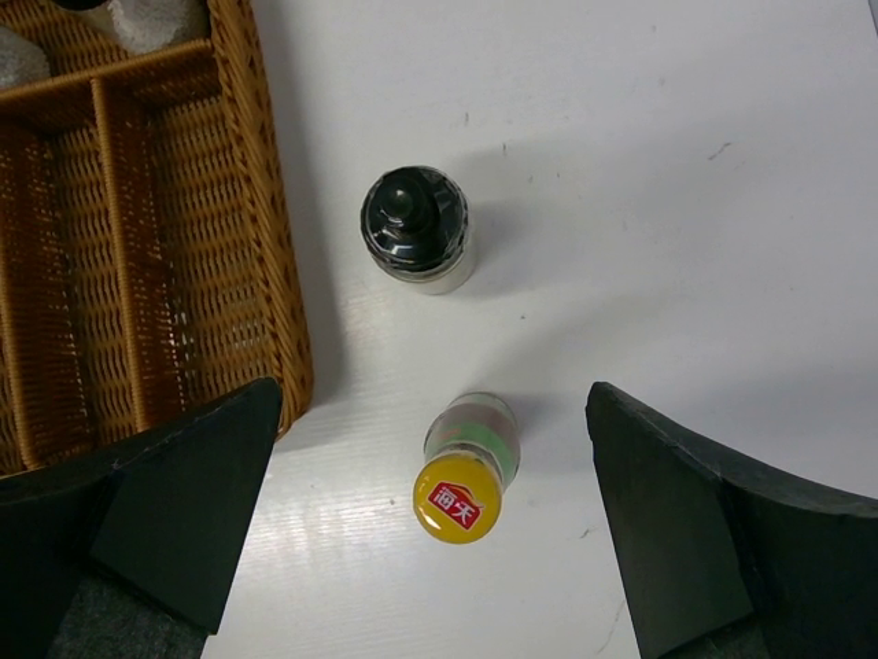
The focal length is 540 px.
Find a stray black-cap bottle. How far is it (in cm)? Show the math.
Pixel: (416, 225)
Endpoints: (365, 242), (470, 220)
Size in pixels = √((470 - 365)² + (242 - 220)²) = 107 px
Real size ≈ 5.7 cm
Depth = focal length × real size / size in pixels = 540 × 5.7 / 107 = 28.8 cm
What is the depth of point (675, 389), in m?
0.370
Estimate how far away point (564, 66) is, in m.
0.386
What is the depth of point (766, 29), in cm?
37.3
